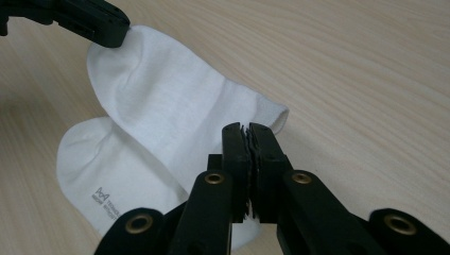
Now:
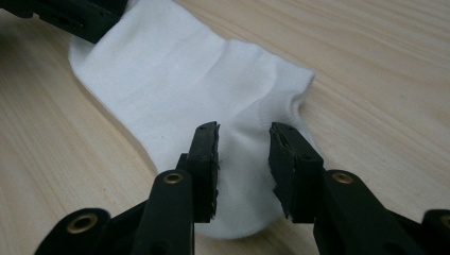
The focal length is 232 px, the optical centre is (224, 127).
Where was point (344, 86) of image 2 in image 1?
hidden
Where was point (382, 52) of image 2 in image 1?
[309, 134]
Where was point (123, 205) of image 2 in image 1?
hidden
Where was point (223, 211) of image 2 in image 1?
hidden
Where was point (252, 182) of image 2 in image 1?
hidden
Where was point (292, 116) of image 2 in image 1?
hidden
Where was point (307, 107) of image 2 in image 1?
hidden
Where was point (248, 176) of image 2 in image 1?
hidden
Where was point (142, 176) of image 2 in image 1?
hidden
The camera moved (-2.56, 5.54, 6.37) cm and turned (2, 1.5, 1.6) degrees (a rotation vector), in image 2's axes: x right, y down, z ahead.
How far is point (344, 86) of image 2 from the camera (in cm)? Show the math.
Same point in image 1: hidden, so can't triangulate
Estimated depth ≈ 12.9 cm
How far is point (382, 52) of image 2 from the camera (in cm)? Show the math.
Same point in image 1: (309, 134)
Lens distortion: small
With the camera's turn undone = (309, 134) rotated by (-2, -1.5, -1.6) degrees = (303, 140)
Parallax in y = 140 - 52 = 88 px
Pixels from centre = 140 - 127 = 13 px
Depth = (focal length × move down - pixels from centre × move ahead) / parallax = (232 × 5.54 - 13 × 6.37) / 88 = (1285.28 - 82.81) / 88 = 1202.47 / 88 = 13.7 cm
